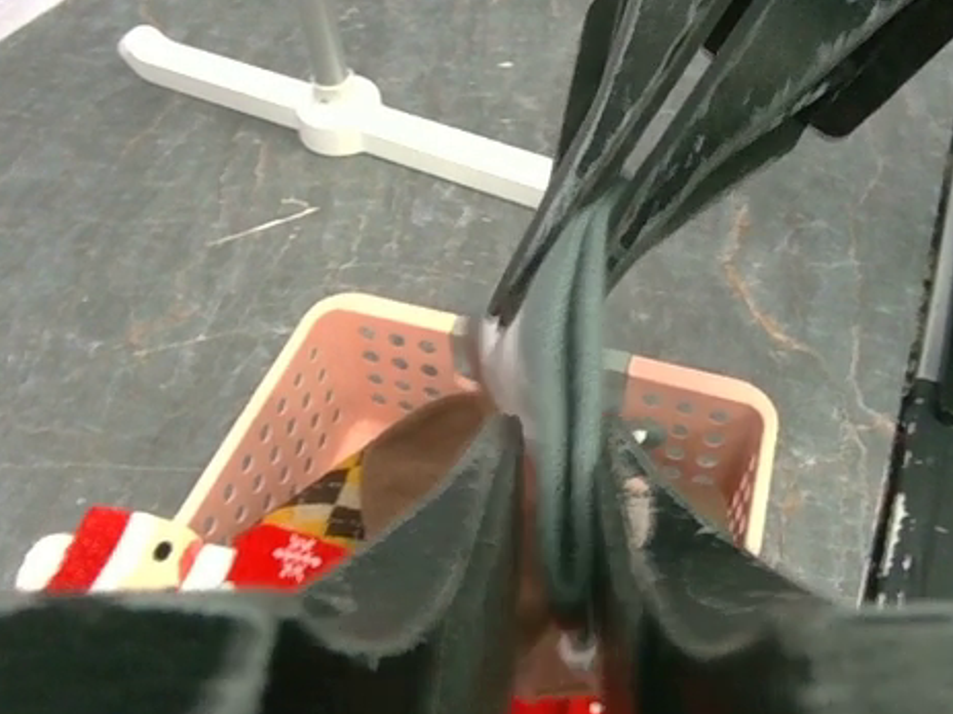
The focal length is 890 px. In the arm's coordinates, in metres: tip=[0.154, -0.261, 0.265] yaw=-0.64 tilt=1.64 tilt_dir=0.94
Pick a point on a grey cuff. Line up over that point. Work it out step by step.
Grey cuff: at (569, 341)
Where the gripper would land: (554, 431)
Error right in the picture ≈ 0.003 m
Error up in the picture ≈ 0.000 m
Picture right, in the arm's axes = (cos(yaw), sin(yaw)) = (cos(-0.64), sin(-0.64)) = (0.802, -0.597)
Picture up, in the arm's axes = (-sin(yaw), cos(yaw)) = (0.597, 0.802)
Move = error right × picture right + error up × picture up = 0.003 × (0.802, -0.597) + 0.000 × (0.597, 0.802) = (0.002, -0.002) m
Target = tip + move = (0.154, -0.261) + (0.002, -0.002) = (0.156, -0.263) m
Distance to move = √(0.002² + (-0.002)²) = 0.003 m
Lined up before moving (within 0.02 m)? 0.003 < 0.02, so yes
